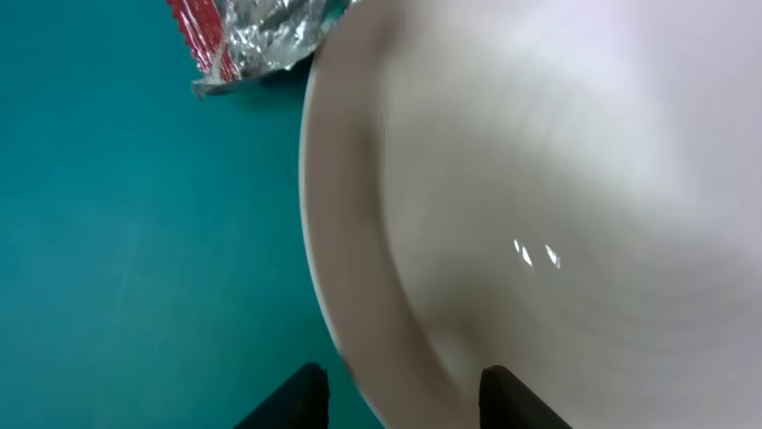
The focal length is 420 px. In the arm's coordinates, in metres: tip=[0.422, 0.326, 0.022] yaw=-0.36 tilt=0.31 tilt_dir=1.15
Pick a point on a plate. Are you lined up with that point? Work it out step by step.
Plate: at (563, 144)
Going straight down, the gripper lands at: (400, 367)
Gap right in the image ≈ 0.044 m
Gap up in the image ≈ 0.056 m
Image right, in the arm's axes = (cos(yaw), sin(yaw)) = (cos(-0.36), sin(-0.36)) = (0.936, -0.352)
Image up, in the arm's axes = (-sin(yaw), cos(yaw)) = (0.352, 0.936)
Move = gap right · image right + gap up · image up = 0.044 · (0.936, -0.352) + 0.056 · (0.352, 0.936) = (0.061, 0.037) m
Target = tip + move = (0.422, 0.326) + (0.061, 0.037) = (0.483, 0.363) m
Length of the move = √(0.061² + 0.037²) = 0.071 m
Lined up (within 0.02 m)? 0.071 ≥ 0.02, so no
